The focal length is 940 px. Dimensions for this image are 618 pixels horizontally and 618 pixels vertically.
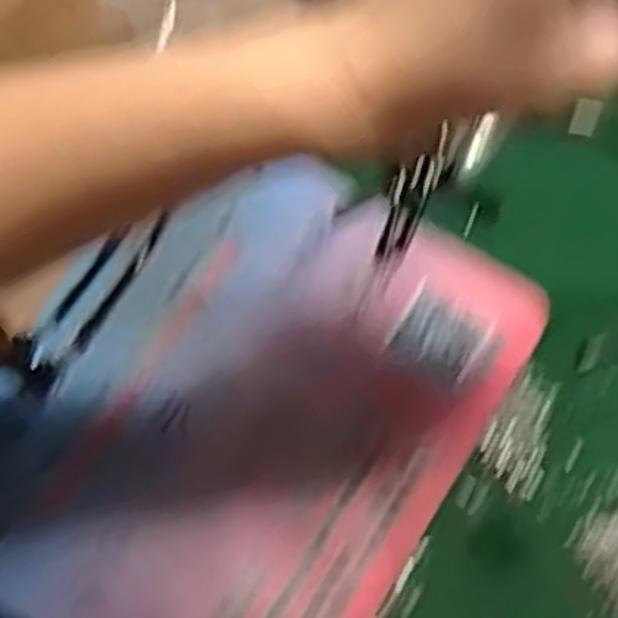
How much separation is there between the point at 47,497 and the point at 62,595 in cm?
4.1

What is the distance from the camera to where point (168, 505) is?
0.406m

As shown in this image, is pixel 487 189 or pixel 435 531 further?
pixel 487 189

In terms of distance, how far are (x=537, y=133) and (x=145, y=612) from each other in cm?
28.6

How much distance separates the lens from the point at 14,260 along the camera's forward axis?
28.8 centimetres

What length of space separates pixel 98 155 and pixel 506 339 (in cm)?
21.1

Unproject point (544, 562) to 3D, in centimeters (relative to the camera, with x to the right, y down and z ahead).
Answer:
(10.0, 10.8, 39.2)

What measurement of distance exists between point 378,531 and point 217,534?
0.068 m

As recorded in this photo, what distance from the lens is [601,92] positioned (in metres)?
0.264

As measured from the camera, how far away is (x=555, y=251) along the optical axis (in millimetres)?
430

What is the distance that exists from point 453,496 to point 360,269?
0.361 ft

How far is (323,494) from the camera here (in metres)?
0.404

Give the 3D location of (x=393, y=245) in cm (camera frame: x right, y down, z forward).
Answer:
(3.9, -2.9, 43.1)

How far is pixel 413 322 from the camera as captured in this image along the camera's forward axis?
0.419 m

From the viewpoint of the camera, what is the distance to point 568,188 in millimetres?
446

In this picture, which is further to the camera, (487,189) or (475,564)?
(487,189)

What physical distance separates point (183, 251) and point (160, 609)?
157 mm

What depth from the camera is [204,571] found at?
0.398 meters

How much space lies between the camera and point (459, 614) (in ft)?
1.270

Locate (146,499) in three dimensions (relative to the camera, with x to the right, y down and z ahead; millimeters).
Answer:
(-69, 81, 407)

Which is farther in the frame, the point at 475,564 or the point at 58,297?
the point at 58,297
